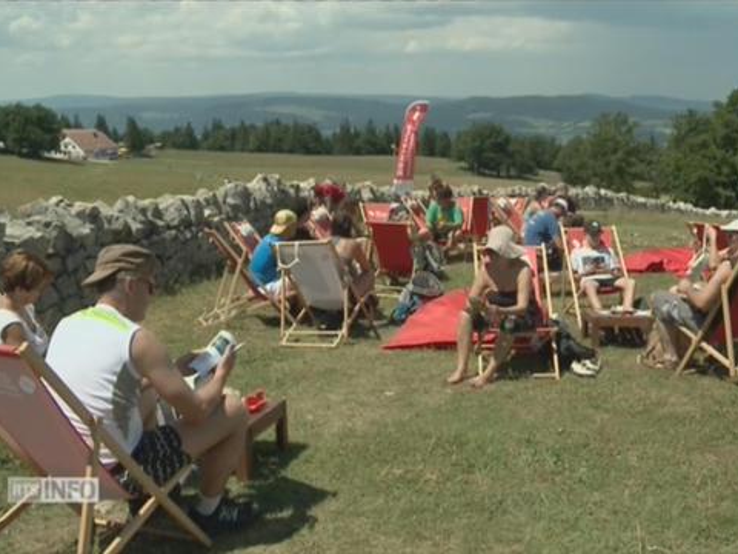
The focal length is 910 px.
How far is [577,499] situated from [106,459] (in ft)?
6.93

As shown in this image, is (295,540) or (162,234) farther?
(162,234)

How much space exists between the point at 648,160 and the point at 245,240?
7483 centimetres

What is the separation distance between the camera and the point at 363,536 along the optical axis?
3.92 m

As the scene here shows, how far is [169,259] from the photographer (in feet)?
32.6

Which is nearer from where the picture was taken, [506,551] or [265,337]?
[506,551]

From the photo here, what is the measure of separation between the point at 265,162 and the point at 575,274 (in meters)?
55.5

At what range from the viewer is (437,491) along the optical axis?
435 centimetres

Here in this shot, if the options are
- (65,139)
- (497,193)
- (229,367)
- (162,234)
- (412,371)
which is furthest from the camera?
(65,139)

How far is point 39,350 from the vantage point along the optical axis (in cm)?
440

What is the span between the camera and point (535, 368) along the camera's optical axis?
6480mm

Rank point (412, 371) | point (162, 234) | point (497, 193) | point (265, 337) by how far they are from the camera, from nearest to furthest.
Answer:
point (412, 371) → point (265, 337) → point (162, 234) → point (497, 193)

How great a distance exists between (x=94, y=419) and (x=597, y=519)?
86.4 inches

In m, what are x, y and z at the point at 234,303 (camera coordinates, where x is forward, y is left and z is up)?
(8.51, 1.24, -0.25)

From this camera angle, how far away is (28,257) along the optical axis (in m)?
4.19

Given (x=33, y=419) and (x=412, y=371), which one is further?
(x=412, y=371)

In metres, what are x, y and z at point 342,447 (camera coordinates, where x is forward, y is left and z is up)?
(5.02, 0.15, -0.93)

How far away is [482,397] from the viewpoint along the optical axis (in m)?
5.85

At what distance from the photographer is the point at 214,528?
393 centimetres

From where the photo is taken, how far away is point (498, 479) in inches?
177

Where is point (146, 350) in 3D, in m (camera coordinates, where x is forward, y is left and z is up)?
(3.33, 0.80, -0.26)

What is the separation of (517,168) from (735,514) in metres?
72.6

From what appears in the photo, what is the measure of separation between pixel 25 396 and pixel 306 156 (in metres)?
70.9
